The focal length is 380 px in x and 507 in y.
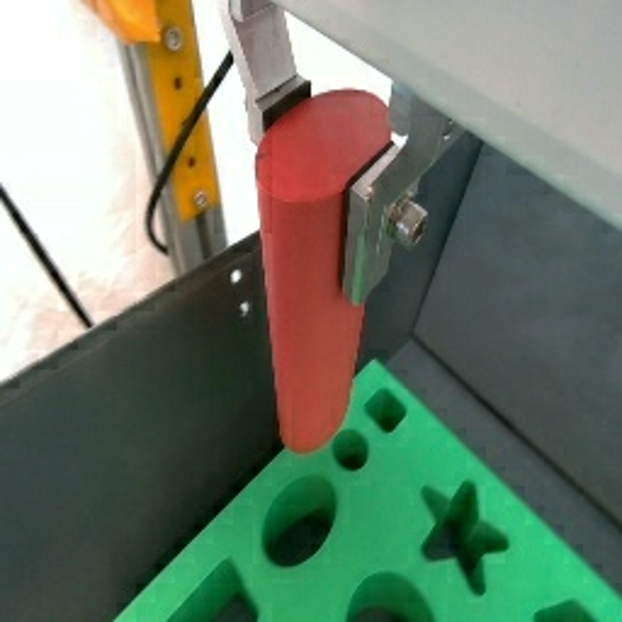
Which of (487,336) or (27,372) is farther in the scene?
(487,336)

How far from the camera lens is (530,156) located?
70mm

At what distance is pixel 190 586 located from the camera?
8.80 inches

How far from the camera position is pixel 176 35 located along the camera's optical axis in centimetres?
22.0

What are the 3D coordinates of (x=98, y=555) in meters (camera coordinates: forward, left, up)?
(0.238, 0.130, -0.116)

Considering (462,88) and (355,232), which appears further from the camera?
(355,232)

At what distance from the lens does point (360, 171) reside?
11.6cm

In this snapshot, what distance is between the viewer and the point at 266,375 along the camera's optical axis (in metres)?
0.292

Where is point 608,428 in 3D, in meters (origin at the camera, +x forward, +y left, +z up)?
(0.297, -0.241, -0.070)

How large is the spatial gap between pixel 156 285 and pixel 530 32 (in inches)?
12.39

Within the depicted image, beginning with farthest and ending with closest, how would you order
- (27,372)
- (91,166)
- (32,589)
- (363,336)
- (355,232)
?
1. (363,336)
2. (91,166)
3. (32,589)
4. (27,372)
5. (355,232)

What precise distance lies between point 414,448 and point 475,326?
5.51 inches

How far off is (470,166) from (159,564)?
381 mm

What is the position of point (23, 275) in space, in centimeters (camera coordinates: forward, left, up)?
(27.0, 20.2, 1.9)

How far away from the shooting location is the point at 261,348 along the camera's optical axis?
28.3cm

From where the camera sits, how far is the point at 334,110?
12.9 centimetres

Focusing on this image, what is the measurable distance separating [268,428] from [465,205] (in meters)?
0.257

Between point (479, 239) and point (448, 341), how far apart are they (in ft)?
0.267

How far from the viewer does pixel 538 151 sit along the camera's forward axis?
0.069 metres

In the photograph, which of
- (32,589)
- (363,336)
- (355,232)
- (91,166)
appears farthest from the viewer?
(363,336)

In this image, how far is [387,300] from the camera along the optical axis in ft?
1.183

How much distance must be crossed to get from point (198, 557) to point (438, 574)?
14.7 cm
